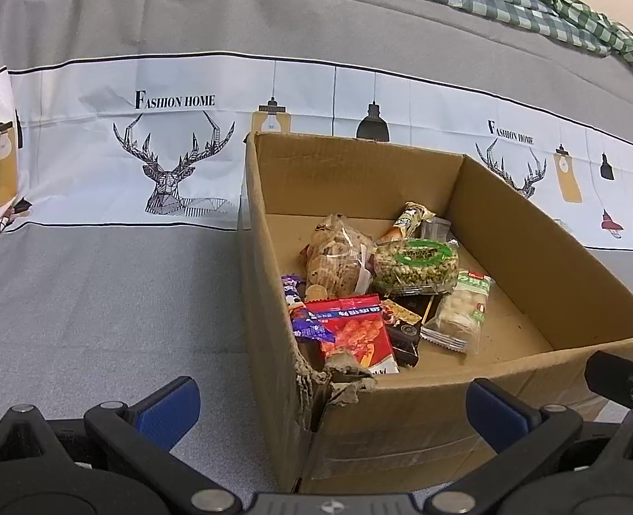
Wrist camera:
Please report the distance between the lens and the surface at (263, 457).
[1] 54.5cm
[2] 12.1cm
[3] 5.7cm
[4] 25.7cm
[4]
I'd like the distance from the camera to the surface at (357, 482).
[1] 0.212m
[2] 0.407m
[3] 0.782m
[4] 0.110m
[1]
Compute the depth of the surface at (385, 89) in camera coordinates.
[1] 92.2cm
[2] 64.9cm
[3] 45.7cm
[2]
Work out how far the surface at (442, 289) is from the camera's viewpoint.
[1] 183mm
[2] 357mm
[2]
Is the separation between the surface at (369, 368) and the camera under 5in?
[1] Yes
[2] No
[2]
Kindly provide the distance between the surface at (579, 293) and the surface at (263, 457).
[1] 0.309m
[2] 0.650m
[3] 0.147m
[1]
